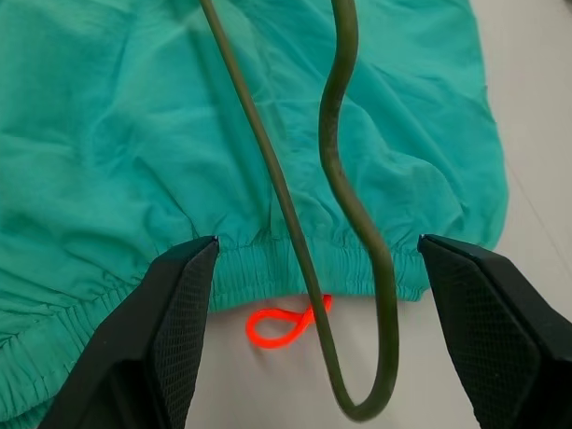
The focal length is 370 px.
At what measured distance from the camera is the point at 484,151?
26.0 centimetres

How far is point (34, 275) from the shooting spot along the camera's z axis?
0.408 ft

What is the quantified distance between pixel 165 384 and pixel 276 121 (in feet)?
0.502

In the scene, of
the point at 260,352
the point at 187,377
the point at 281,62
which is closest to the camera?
the point at 187,377

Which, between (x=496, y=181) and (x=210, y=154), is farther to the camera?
(x=496, y=181)

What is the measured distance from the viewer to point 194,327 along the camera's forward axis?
8.1 cm

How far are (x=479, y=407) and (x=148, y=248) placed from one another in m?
0.115

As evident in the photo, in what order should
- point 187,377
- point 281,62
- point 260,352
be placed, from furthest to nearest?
point 281,62 → point 260,352 → point 187,377

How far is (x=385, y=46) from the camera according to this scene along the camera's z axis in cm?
27.4

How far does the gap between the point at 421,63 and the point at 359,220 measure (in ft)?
0.773

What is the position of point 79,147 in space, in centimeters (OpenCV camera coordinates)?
(-8.7, -2.8, 15.2)

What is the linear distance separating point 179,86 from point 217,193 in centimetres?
6.2

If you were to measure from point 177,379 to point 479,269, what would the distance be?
64 mm

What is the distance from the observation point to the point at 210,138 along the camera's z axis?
0.169 m

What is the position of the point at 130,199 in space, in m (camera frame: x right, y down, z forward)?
(-0.062, -0.006, 0.145)

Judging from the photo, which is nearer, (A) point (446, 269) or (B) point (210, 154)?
(A) point (446, 269)

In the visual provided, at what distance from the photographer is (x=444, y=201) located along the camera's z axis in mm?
216

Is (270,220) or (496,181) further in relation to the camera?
(496,181)

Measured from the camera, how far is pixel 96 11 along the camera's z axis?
7.02 inches

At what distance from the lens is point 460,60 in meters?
0.305

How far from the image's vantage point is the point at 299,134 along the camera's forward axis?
196mm

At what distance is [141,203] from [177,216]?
1.5 cm

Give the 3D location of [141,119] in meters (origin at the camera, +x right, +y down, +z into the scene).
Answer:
(-0.063, -0.042, 0.159)
